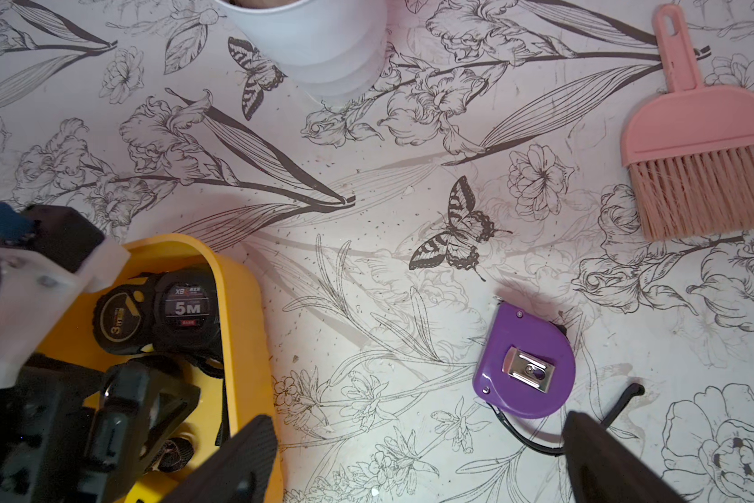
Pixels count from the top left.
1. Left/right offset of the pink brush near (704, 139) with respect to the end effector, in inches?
right by 9.0 inches
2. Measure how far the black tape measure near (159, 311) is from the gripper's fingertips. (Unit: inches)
10.2 inches
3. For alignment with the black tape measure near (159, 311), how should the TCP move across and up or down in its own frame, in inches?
left by 8.3 inches and down by 2.3 inches
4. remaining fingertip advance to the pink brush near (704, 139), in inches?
8.0 inches
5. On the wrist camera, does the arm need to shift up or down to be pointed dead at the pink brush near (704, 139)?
up
